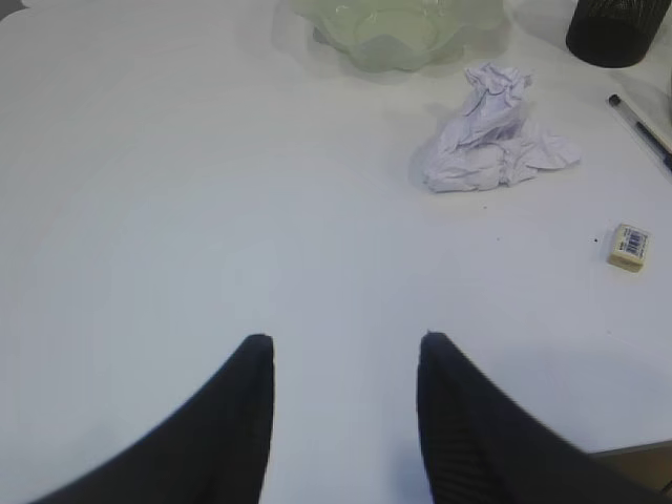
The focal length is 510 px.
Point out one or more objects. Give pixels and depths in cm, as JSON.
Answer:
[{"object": "paper", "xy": [494, 130], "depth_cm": 41.7}]

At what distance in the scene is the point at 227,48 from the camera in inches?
22.49

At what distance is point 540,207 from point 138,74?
425 mm

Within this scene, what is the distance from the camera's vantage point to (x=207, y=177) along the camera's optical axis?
1.504 feet

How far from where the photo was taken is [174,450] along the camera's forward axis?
0.241ft

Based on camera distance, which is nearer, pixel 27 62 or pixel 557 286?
pixel 557 286

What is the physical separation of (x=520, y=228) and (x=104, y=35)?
19.87 inches

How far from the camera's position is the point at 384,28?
575mm

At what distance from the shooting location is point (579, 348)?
0.349 metres

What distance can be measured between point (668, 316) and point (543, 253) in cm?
9.0

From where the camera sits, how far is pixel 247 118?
1.652 feet

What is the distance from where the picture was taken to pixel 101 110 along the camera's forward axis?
51.9 cm

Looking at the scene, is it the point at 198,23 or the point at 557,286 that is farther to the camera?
the point at 198,23

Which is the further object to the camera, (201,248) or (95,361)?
(201,248)

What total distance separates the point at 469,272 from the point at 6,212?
0.389 m

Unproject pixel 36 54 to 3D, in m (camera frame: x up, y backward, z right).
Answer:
(0.202, -0.582, -0.335)

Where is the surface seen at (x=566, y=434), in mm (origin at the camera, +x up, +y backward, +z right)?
(-122, -317, 140)

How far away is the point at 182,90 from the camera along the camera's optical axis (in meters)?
0.532
